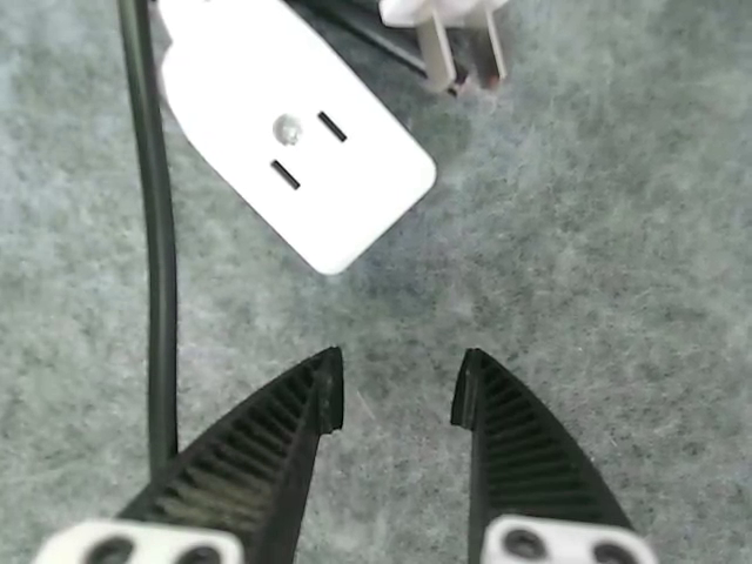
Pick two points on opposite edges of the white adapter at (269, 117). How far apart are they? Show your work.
Actual span ~ 3.0 cm
Edge pixels: (216, 169), (336, 55)
Span in the image = sqrt((336 - 216)**2 + (169 - 55)**2) = 166 px
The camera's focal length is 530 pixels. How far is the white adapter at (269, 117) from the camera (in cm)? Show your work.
Distance = focal length * actual span / span in the image = 530 * 3.0 / 166 = 9.6 cm
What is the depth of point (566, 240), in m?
0.125
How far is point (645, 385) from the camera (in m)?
0.136
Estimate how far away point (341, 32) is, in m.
0.111
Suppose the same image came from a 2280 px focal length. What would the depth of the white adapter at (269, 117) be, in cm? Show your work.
Distance = focal length * actual span / span in the image = 2280 * 3.0 / 166 = 41.2 cm
